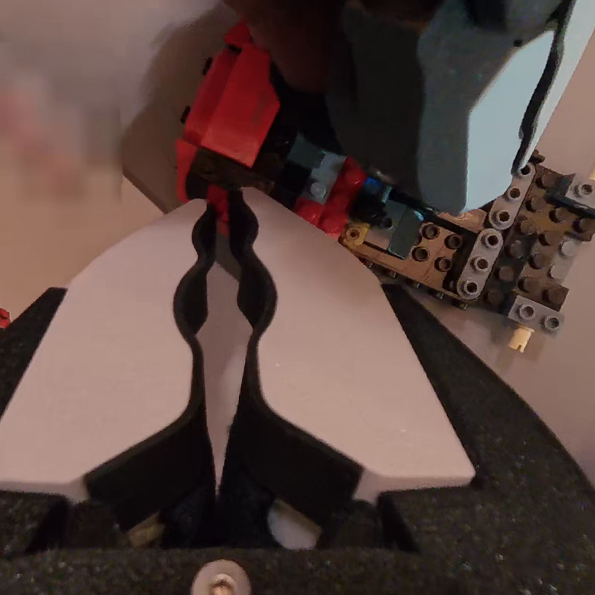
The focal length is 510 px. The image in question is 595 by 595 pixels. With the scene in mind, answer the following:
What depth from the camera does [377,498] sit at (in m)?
0.067

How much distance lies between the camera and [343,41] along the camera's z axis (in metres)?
0.066

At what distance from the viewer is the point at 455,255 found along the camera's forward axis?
174 millimetres

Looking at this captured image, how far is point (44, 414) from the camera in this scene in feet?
0.229

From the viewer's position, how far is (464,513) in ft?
0.219

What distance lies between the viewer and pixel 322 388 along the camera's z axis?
0.079 metres

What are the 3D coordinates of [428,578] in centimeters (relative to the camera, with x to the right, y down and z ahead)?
(1.2, 2.7, 5.6)

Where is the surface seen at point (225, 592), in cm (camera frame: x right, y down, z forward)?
(-0.8, 2.9, 5.6)

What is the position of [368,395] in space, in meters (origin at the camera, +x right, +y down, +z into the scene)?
(0.009, 0.013, 0.079)

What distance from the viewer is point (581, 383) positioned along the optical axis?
187mm

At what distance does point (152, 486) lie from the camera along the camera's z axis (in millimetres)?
72

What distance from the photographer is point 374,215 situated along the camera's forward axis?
15.7cm
